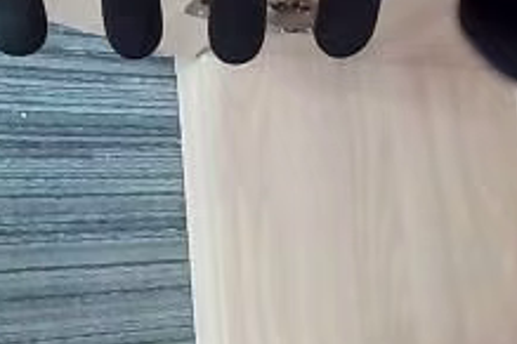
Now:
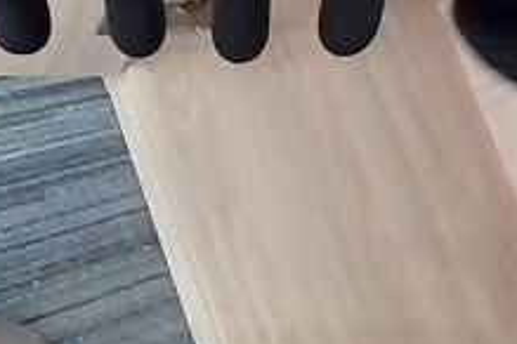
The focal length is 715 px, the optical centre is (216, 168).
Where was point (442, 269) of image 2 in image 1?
[453, 331]
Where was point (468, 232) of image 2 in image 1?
[487, 302]
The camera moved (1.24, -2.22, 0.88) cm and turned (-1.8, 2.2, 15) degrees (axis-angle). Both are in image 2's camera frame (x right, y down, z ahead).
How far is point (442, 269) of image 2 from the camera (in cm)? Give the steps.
Same point in image 1: (453, 331)
Lens distortion: small
With the camera's turn undone = (453, 331) rotated by (1.8, -2.2, -15) degrees = (452, 244)
Shift in y = 244 - 269 = -25 px
Pixels from centre = 244 - 168 = 76 px
Depth = (focal length * move down - pixels from centre * move ahead) / shift = (715 * (-2.22) - 76 * 0.88) / (-25) = (-1587.3 - 66.88) / (-25) = -1654.18 / (-25) = 66.2 cm
